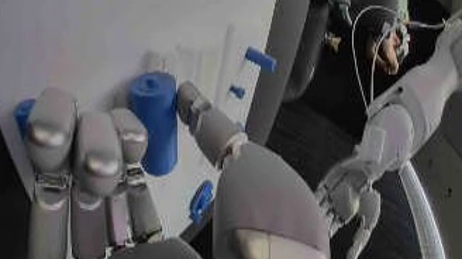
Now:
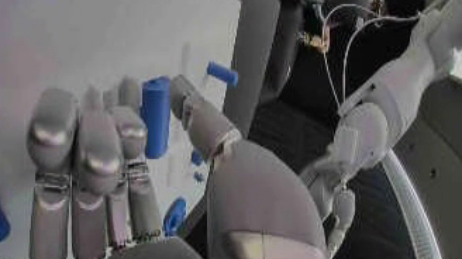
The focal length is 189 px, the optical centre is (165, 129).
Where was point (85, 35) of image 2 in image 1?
[143, 0]
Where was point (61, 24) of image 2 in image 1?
out of view
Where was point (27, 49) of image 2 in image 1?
[89, 4]
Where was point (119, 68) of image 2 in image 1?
[169, 38]
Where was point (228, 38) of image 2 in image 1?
[263, 27]
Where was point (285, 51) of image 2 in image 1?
[309, 51]
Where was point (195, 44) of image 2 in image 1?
[235, 27]
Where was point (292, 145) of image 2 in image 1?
[312, 147]
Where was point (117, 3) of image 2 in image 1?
out of view
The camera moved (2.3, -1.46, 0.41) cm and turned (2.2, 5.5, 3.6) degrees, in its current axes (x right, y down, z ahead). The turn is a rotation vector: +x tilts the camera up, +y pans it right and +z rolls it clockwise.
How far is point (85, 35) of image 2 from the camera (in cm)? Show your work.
Match in image 1: (143, 0)
Lens distortion: too large to triangulate
Estimated depth ≈ 11.4 cm
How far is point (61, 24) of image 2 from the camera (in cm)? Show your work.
Match in image 1: out of view, so can't triangulate
Estimated depth ≈ 9.9 cm
